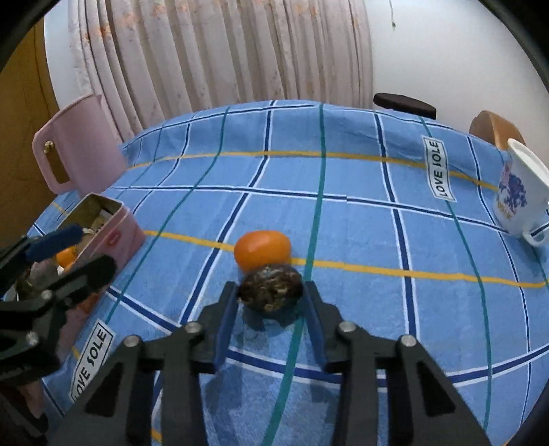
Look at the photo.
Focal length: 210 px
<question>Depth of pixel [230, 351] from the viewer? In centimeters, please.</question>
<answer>11.6 centimeters.</answer>
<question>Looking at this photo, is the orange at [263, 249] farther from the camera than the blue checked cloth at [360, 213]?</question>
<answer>No.</answer>
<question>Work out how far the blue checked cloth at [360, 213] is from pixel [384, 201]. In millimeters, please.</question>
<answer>34 millimeters.</answer>
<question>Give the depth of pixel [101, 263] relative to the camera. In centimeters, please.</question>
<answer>8.7 centimeters.</answer>
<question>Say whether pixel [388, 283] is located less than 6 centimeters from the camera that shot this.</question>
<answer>No.</answer>
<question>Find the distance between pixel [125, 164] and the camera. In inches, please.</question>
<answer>15.3 inches.</answer>
